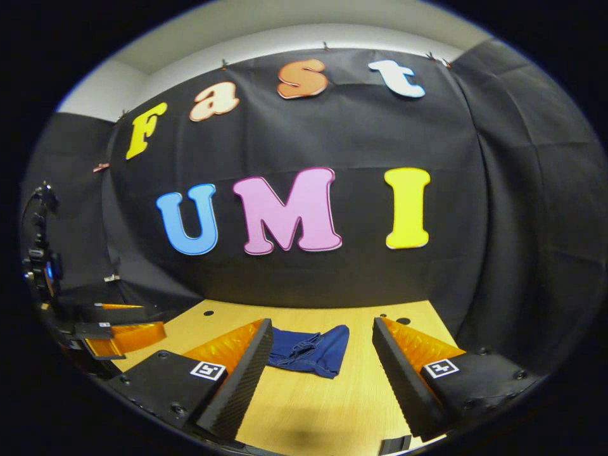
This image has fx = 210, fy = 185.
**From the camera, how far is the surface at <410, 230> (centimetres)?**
64.3 centimetres

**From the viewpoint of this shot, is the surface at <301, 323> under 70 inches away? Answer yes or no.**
Yes

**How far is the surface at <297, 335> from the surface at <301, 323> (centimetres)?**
8.8 centimetres

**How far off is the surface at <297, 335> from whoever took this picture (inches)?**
24.8 inches

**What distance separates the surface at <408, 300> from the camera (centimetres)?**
71.6 centimetres

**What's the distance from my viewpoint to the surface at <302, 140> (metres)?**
0.627 metres

